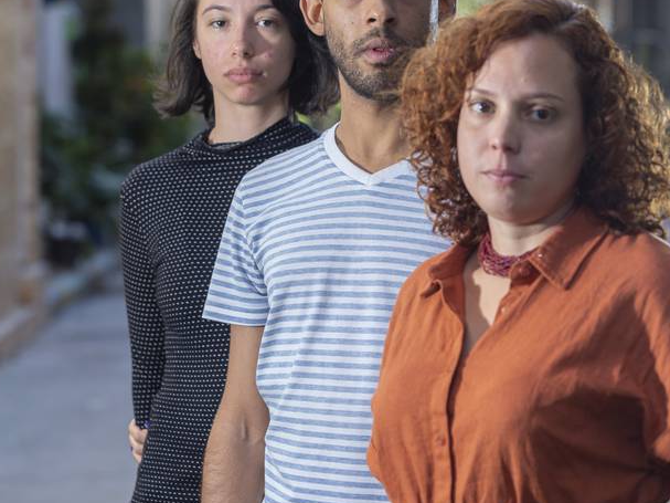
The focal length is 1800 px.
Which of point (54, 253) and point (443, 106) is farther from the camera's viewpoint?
point (54, 253)

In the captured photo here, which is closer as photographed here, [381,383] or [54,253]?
[381,383]

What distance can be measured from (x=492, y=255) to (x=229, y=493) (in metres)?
0.91

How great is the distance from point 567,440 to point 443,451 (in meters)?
0.17

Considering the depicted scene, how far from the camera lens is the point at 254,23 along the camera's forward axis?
3.56 metres

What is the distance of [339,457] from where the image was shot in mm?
2791

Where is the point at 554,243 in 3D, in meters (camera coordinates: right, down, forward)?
(0.27, -0.01, 2.23)

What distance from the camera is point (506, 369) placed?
7.12ft

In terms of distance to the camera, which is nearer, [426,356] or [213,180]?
[426,356]

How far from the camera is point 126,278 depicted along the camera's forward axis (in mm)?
3670

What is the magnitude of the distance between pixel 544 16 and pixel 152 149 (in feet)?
57.9

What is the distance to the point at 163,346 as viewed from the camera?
11.9ft

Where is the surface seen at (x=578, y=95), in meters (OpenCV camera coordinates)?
(0.31, -0.20, 2.27)

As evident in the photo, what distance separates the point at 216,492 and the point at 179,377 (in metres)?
0.42

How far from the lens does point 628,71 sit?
2.31 meters

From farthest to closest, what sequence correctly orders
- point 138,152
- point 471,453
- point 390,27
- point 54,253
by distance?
1. point 138,152
2. point 54,253
3. point 390,27
4. point 471,453

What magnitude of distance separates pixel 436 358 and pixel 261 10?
4.76 ft

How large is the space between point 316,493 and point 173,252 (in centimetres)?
84

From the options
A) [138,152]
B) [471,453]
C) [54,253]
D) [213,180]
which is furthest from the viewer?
[138,152]

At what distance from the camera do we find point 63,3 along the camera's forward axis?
71.3 feet

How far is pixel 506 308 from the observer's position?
7.28ft

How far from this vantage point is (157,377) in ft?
11.9

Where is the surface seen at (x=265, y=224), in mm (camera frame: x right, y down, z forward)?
(-114, -43, 2956)
